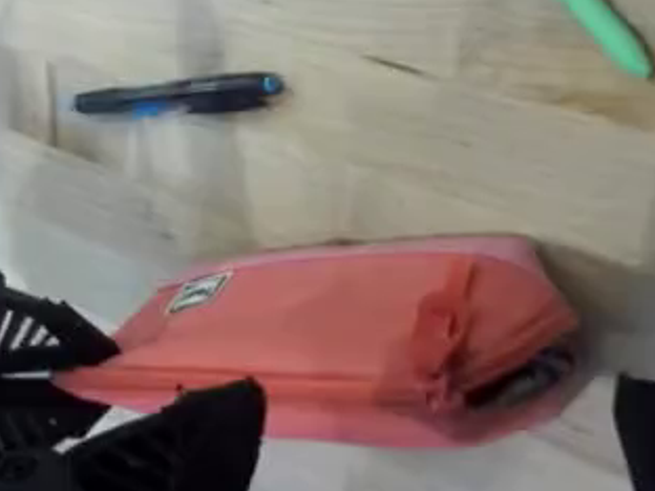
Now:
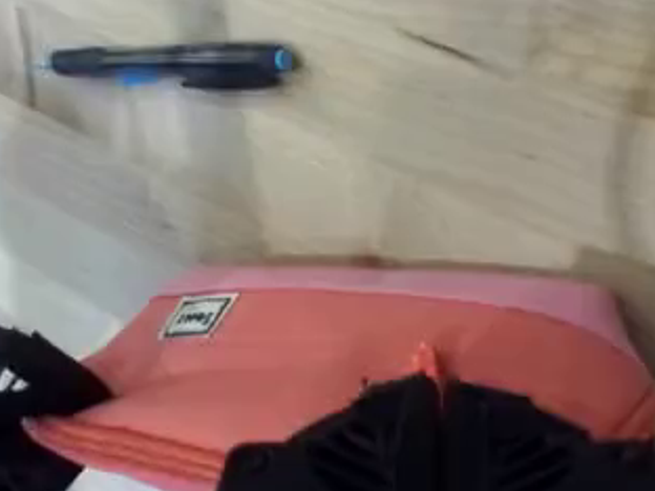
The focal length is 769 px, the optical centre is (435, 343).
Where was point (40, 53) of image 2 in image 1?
[66, 98]
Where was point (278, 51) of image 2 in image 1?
[266, 78]
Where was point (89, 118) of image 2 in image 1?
[104, 149]
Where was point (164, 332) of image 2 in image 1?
[170, 309]
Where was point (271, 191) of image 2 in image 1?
[259, 195]
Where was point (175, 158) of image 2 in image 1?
[177, 174]
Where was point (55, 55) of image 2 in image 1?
[79, 97]
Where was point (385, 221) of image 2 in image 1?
[352, 210]
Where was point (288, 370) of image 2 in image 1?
[274, 312]
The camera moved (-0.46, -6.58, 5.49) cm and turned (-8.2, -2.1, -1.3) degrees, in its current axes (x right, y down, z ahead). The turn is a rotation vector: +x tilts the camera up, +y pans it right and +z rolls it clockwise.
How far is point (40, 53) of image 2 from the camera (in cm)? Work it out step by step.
Match in image 1: (66, 98)
Lens distortion: small
Corrected for the turn = (66, 98) rotated by (8.2, 2.1, 1.3) degrees = (87, -33)
Shift in y = -33 − 53 = -86 px
Pixels from centre = -33 − 343 = -376 px
Depth = (focal length × move down − pixels from centre × move ahead) ÷ shift = (769 × (-6.58) − (-376) × 5.49) ÷ (-86) = (-5060.02 − (-2064.24)) ÷ (-86) = -2995.78 ÷ (-86) = 34.8 cm
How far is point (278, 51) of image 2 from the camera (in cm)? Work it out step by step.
Match in image 1: (266, 78)
Lens distortion: small
Corrected for the turn = (266, 78) rotated by (8.2, 2.1, 1.3) degrees = (293, -54)
Shift in y = -54 − 51 = -105 px
Pixels from centre = -54 − 343 = -397 px
Depth = (focal length × move down − pixels from centre × move ahead) ÷ shift = (769 × (-6.58) − (-397) × 5.49) ÷ (-105) = (-5060.02 − (-2179.53)) ÷ (-105) = -2880.49 ÷ (-105) = 27.4 cm
